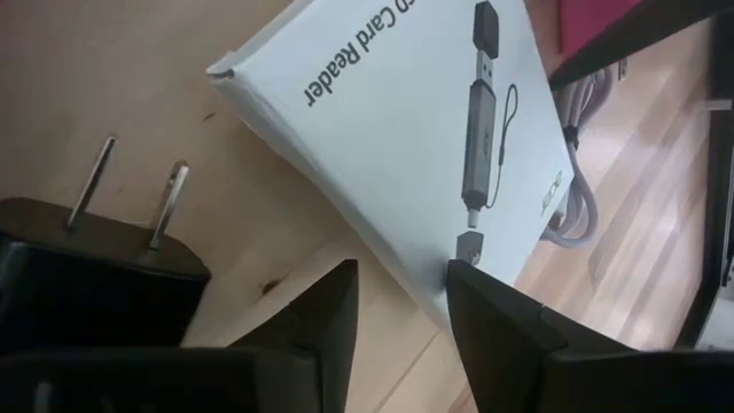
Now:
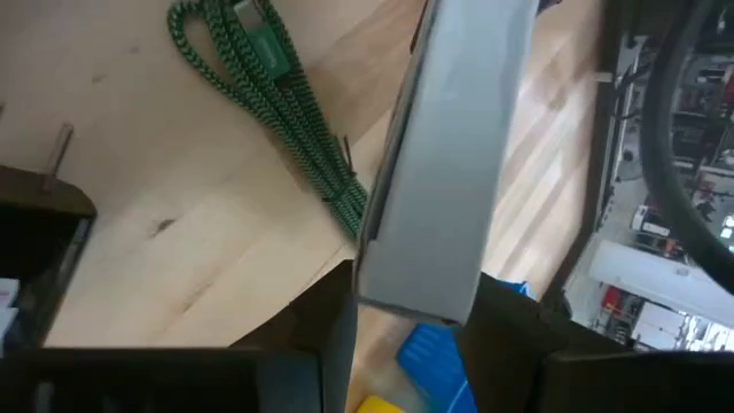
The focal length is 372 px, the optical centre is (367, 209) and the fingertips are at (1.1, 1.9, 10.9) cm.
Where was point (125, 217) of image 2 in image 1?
[229, 275]
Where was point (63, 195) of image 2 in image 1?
[171, 252]
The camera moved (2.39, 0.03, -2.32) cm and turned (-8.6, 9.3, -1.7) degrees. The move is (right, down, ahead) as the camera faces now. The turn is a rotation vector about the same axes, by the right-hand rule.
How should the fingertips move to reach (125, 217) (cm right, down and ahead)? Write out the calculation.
Same point in image 1: (229, 275)
Lens distortion: small
Without the rotation = (229, 275) rotated by (8.6, -9.3, 1.7) degrees = (157, 216)
Shift in x = 157 − 125 = 32 px
Pixels from centre = 157 − 367 = -210 px
Depth = (focal length × move right − pixels from centre × move ahead) ÷ shift = (372 × 2.39 − (-210) × (-2.32)) ÷ 32 = (889.08 − 487.2) ÷ 32 = 401.88 ÷ 32 = 12.6 cm
Right of the camera = (x − centre x) × depth ÷ focal length = (125 − 367) × 12.6 ÷ 372 = -8.2 cm
Down from the camera = (y − centre y) × depth ÷ focal length = (217 − 209) × 12.6 ÷ 372 = 0.3 cm
From the fingertips = (right, down, depth) − fingertips = (-8.2, 0.3, 12.6) − (1.1, 1.9, 10.9) = (-9.3, -1.6, 1.7) cm
Would the fingertips close on that exact spot? no
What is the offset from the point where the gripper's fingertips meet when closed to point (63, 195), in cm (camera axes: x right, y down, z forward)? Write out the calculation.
Same point in image 1: (171, 252)
Lens distortion: small, but there's too little parallax to triangulate reliably
Depth by eye ≈ 9.5 cm
Right of the camera = (x − centre x) × depth ÷ focal length = (63 − 367) × 9.5 ÷ 372 = -7.8 cm
Down from the camera = (y − centre y) × depth ÷ focal length = (195 − 209) × 9.5 ÷ 372 = -0.4 cm
From the fingertips = (right, down, depth) − fingertips = (-7.8, -0.4, 9.5) − (1.1, 1.9, 10.9) = (-8.9, -2.3, -1.4) cm
Would the fingertips close on that exact spot? no
